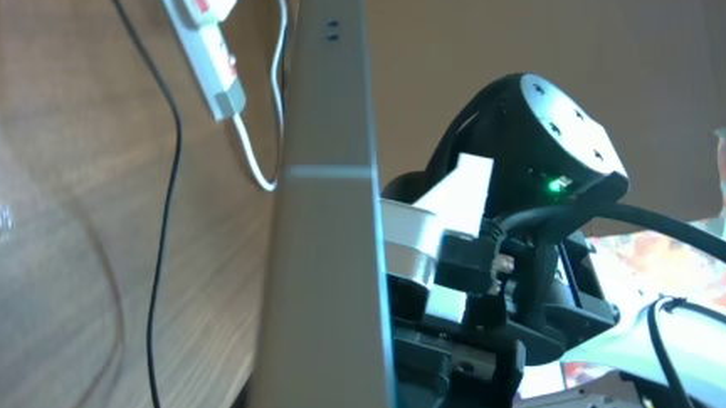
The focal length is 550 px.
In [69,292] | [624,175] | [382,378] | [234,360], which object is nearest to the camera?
[382,378]

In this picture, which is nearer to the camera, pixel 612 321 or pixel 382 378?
pixel 382 378

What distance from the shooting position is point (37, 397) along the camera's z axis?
282 mm

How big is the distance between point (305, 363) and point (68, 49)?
370 millimetres

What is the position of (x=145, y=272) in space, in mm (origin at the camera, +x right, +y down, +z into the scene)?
(-162, 51, 396)

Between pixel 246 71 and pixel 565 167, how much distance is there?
1.738ft

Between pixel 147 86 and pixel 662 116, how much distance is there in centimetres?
84.0

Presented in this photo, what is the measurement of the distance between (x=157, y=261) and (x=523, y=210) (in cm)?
29.2

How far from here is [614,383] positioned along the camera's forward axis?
18.79 inches

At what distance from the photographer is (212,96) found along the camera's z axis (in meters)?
0.55

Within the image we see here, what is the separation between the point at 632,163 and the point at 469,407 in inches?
34.21

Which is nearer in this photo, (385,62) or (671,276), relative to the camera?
(385,62)

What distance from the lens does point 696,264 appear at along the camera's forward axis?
2628 millimetres

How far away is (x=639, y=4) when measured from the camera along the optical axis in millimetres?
881

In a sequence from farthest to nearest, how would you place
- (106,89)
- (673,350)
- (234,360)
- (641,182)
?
1. (641,182)
2. (234,360)
3. (106,89)
4. (673,350)

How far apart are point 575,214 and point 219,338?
0.35 metres

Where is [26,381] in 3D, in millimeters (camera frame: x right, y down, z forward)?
(-178, 95, 276)

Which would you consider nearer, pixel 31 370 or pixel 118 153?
pixel 31 370

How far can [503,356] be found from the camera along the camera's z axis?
0.21m

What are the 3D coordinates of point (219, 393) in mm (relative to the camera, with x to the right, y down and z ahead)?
(-126, 166, 471)

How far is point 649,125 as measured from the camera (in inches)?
37.16

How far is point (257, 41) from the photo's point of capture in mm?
739

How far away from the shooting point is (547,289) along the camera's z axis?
26.5 cm
